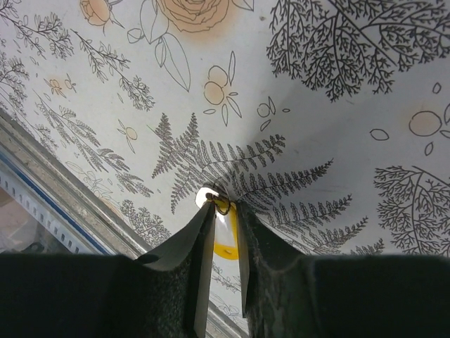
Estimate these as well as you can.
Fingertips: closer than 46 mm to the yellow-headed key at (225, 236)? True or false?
true
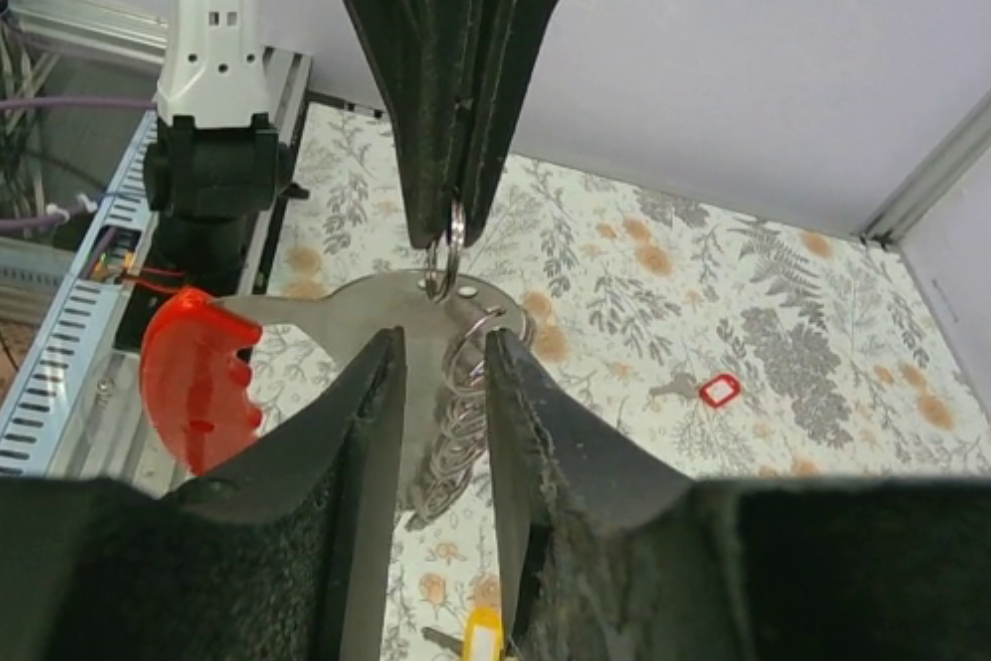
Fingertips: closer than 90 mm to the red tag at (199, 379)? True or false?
true
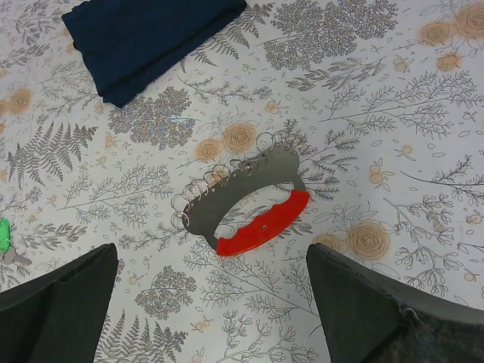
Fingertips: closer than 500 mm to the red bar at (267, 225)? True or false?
true
